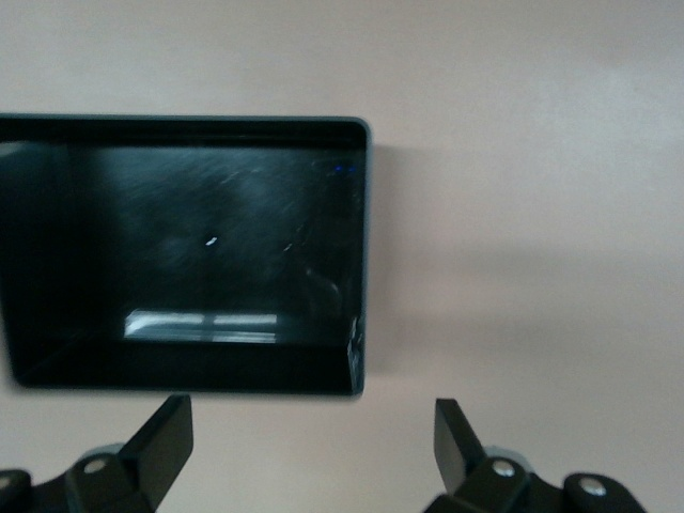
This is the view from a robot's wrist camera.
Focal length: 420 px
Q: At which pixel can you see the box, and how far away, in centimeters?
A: (214, 262), 43.8cm
